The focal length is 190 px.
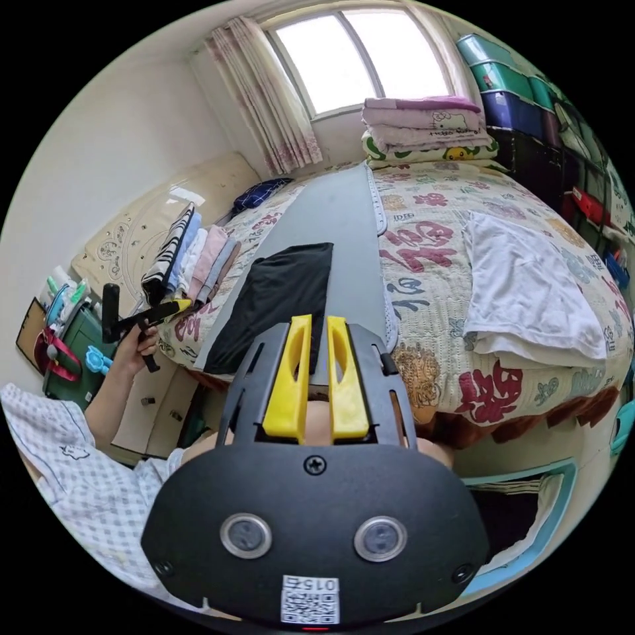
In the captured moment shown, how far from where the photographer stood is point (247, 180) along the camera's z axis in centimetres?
169.1

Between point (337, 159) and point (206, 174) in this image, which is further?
point (337, 159)

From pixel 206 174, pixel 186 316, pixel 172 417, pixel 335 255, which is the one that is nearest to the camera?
pixel 335 255

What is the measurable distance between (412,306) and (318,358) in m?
0.213

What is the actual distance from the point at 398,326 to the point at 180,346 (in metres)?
0.723

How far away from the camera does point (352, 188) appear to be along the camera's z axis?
34.17 inches

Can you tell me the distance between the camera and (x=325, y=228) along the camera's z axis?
2.076ft

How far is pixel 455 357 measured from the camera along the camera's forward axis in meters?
0.267

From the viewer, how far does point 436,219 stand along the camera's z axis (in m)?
0.484

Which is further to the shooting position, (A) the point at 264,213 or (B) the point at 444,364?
(A) the point at 264,213

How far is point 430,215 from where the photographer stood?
1.684 feet

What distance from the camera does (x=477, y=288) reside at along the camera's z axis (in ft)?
0.929

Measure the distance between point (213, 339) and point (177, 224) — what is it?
1.606 feet

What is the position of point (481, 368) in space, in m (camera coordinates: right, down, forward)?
(0.277, 0.080, 0.239)

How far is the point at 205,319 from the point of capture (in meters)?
0.564

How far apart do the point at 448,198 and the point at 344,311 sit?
698 millimetres

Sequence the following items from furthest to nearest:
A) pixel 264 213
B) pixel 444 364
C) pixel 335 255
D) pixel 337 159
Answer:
pixel 337 159, pixel 264 213, pixel 335 255, pixel 444 364

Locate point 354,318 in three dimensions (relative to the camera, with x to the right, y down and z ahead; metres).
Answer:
(0.069, -0.006, 0.359)

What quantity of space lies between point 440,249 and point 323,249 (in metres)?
0.322

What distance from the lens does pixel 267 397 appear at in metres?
0.069

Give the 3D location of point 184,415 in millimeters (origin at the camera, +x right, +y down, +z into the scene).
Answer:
(-746, 520, 801)

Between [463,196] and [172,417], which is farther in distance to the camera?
[172,417]

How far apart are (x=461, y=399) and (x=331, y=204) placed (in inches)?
34.86
